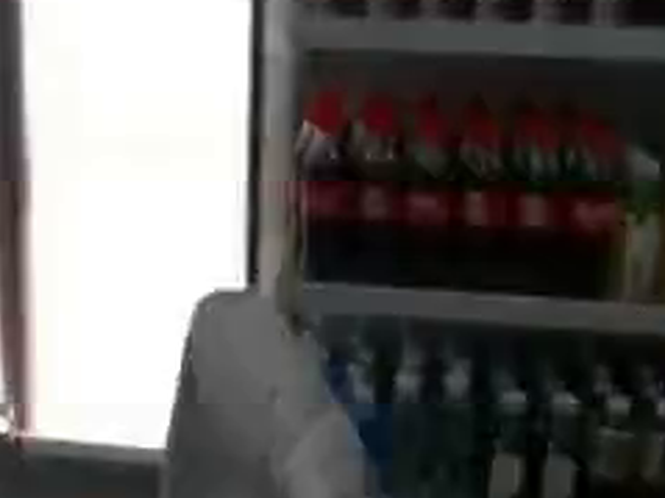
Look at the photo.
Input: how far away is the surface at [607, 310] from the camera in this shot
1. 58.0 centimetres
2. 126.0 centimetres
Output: 2
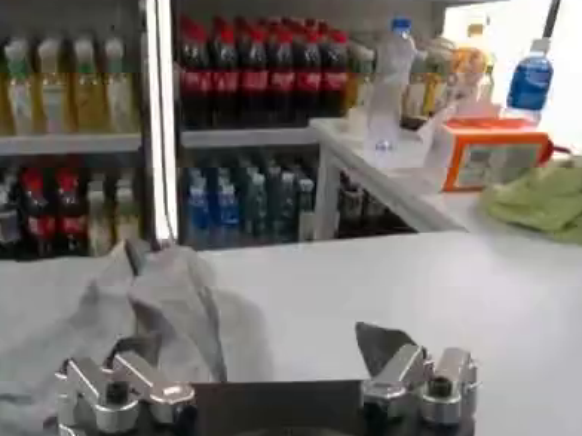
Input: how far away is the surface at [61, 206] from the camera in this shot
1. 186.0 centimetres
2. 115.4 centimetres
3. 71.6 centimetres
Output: 2
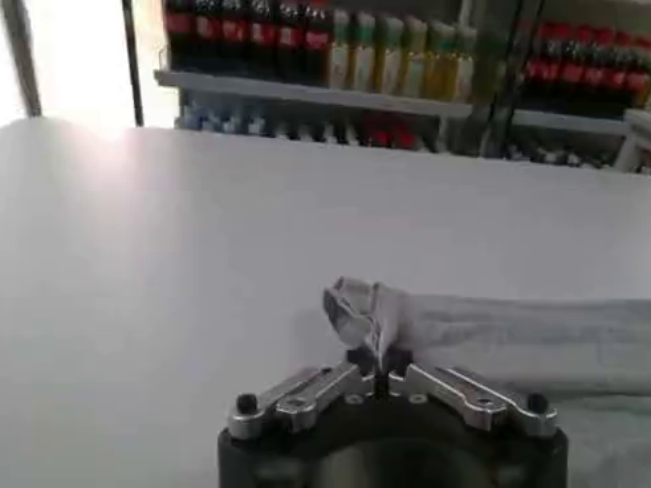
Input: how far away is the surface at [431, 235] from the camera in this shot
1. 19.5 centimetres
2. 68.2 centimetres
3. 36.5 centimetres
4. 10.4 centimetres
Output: 3
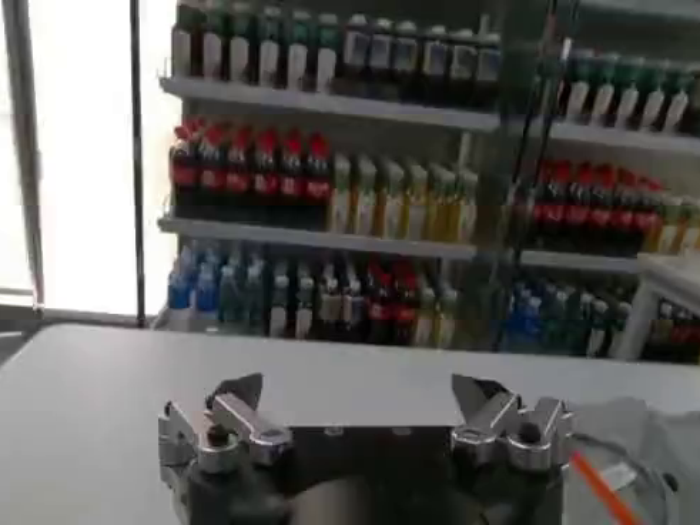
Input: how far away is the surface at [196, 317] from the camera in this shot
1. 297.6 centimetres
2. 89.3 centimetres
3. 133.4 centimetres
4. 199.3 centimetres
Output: 3
